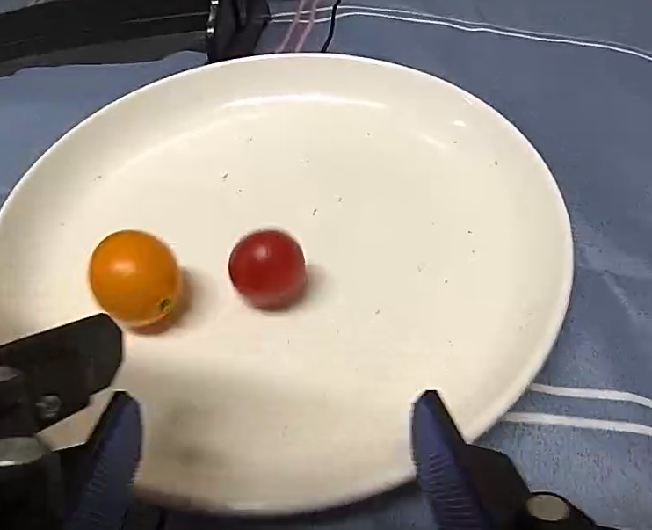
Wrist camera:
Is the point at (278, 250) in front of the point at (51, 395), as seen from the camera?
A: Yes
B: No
B
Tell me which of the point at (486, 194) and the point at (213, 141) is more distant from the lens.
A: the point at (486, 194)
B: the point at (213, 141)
B
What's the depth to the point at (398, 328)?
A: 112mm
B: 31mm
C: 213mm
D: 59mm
C
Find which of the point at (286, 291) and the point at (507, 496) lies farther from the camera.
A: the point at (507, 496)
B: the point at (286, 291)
B
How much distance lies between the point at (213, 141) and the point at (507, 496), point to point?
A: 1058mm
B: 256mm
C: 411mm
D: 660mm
B
